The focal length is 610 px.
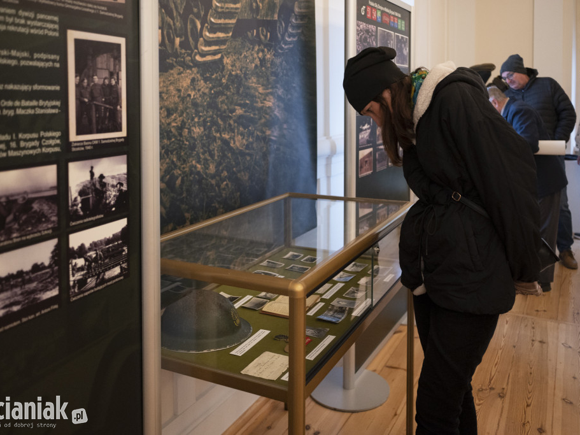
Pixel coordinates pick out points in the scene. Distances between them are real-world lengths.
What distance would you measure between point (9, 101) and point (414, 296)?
1.43 metres

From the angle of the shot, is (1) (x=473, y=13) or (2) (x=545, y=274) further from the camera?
(1) (x=473, y=13)

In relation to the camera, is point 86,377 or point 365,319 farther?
point 365,319

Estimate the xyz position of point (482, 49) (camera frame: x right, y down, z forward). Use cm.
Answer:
(230, -199, 727)

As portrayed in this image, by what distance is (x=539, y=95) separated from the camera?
17.7ft

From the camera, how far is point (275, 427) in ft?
9.20

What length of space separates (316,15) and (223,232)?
1.46 m

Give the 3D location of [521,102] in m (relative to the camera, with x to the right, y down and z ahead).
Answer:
(1.70, -0.85, 4.49)

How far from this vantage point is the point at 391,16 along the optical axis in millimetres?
3229

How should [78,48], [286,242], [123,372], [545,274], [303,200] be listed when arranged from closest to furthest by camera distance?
[78,48]
[123,372]
[286,242]
[303,200]
[545,274]

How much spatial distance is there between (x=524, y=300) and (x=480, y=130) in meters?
3.34

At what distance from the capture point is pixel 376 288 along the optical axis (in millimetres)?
2290

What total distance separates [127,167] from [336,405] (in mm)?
2009

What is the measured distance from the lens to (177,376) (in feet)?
7.68

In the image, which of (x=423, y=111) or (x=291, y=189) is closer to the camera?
(x=423, y=111)

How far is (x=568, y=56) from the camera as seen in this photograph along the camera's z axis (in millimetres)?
6941

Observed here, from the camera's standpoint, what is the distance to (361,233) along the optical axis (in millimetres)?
2127

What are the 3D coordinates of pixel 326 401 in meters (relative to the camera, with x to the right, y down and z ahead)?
(0.18, 0.92, 3.04)

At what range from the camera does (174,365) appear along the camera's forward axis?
1.76 metres

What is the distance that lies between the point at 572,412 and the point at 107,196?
2553 mm

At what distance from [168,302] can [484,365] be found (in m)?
2.42

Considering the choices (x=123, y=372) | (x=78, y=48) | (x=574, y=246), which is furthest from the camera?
(x=574, y=246)

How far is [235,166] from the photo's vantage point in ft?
8.08
